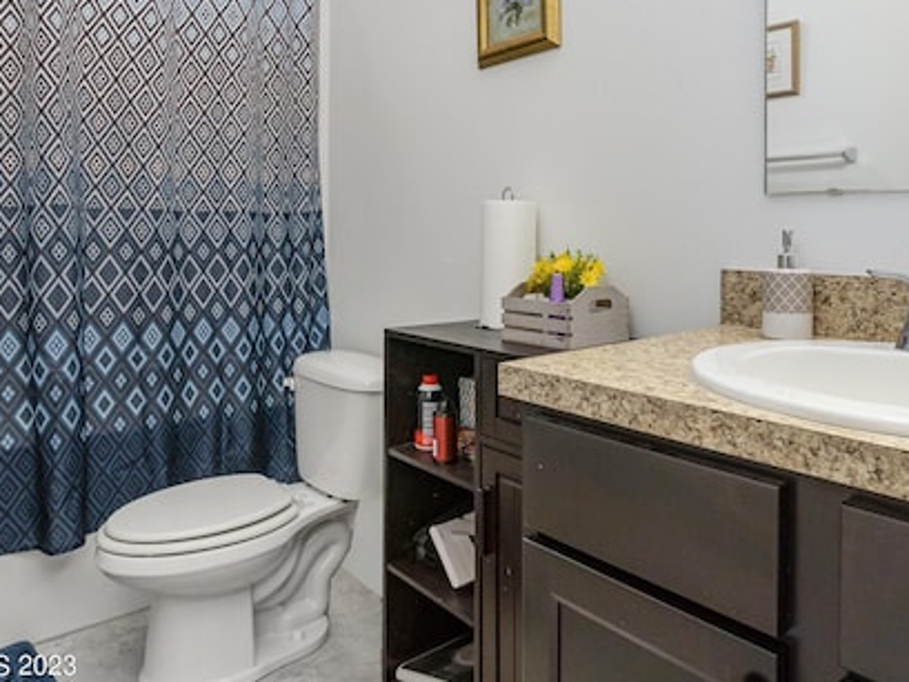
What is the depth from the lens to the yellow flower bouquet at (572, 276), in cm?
141.9
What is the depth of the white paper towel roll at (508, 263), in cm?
159.0
